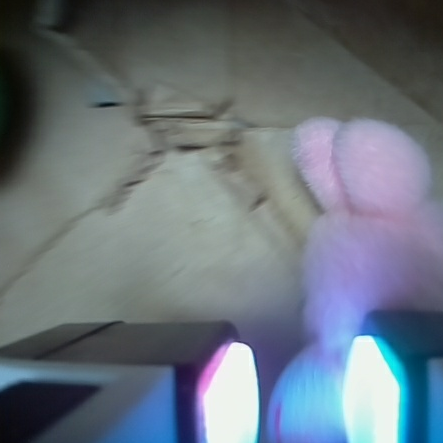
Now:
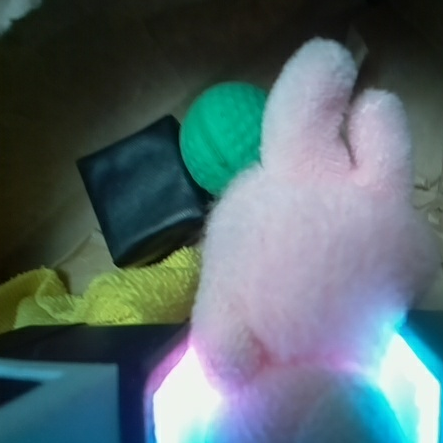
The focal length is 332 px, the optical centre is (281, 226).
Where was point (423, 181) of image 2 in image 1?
[202, 107]
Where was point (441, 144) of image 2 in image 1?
[225, 56]
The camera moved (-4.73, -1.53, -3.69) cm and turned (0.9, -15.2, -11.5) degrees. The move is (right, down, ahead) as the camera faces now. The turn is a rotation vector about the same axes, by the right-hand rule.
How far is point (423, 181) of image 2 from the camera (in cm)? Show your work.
In image 1: (202, 107)
Lens distortion: small
Without the rotation = (202, 107) rotated by (-0.9, 15.2, 11.5) degrees = (315, 111)
Disparity in x = 315 − 423 = -108 px
Pixels from centre = 315 − 281 = 34 px
Depth = (focal length × move right − pixels from centre × move ahead) ÷ disparity = (332 × (-4.73) − 34 × (-3.69)) ÷ (-108) = (-1570.36 − (-125.46)) ÷ (-108) = -1444.9 ÷ (-108) = 13.4 cm
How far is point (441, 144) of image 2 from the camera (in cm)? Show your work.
In image 1: (225, 56)
Lens distortion: small
Without the rotation = (225, 56) rotated by (-0.9, 15.2, 11.5) degrees = (348, 63)
Disparity in x = 348 − 441 = -93 px
Pixels from centre = 348 − 281 = 67 px
Depth = (focal length × move right − pixels from centre × move ahead) ÷ disparity = (332 × (-4.73) − 67 × (-3.69)) ÷ (-93) = (-1570.36 − (-247.23)) ÷ (-93) = -1323.13 ÷ (-93) = 14.2 cm
